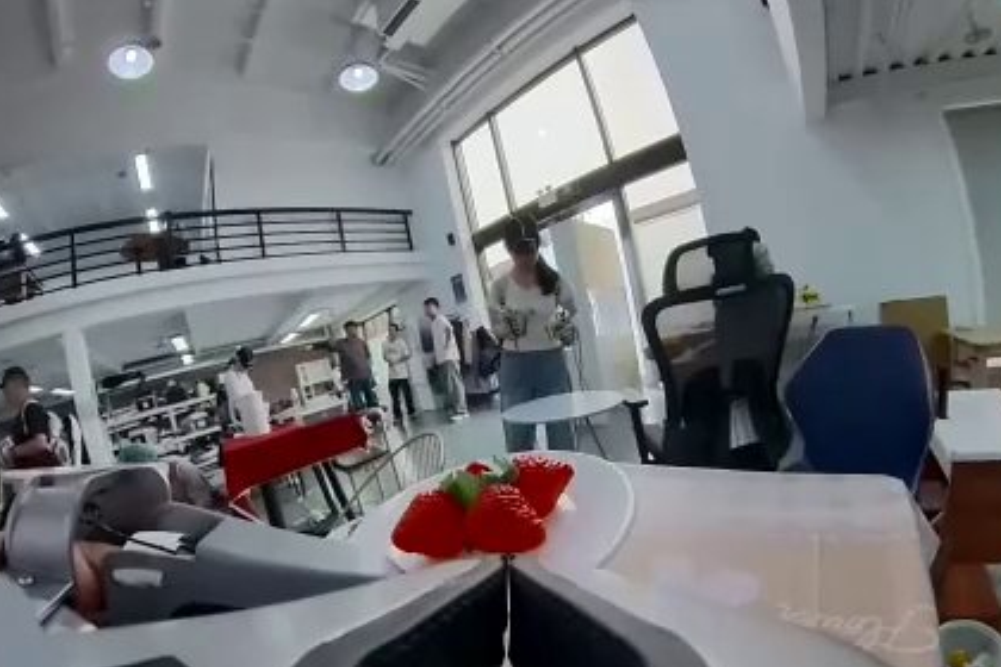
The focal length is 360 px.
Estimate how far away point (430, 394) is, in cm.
534.9
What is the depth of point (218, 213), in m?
4.027
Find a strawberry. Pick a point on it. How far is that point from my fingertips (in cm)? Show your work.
Where the fingertips would meet: pixel (485, 546), depth ~ 10.7 cm
Strawberry: pixel (504, 525), depth ~ 13.8 cm
Ahead = object depth - fingertip depth = 13.8 - 10.7 = 3.1 cm
Right of the fingertips ~ 0.5 cm
Down from the fingertips ~ 0.6 cm
Total distance = sqrt(ahead**2 + right**2 + down**2) = sqrt(3.1**2 + 0.5**2 + 0.6**2) = 3.2 cm
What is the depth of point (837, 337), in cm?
81.6
